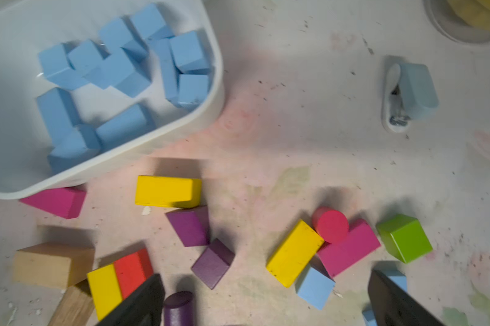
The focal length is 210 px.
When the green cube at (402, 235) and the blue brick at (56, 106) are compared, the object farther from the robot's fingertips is the blue brick.
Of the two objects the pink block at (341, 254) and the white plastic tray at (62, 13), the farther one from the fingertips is the white plastic tray.
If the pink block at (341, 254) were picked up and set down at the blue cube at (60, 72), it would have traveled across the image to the left.
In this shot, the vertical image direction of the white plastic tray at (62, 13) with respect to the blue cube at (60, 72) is up.
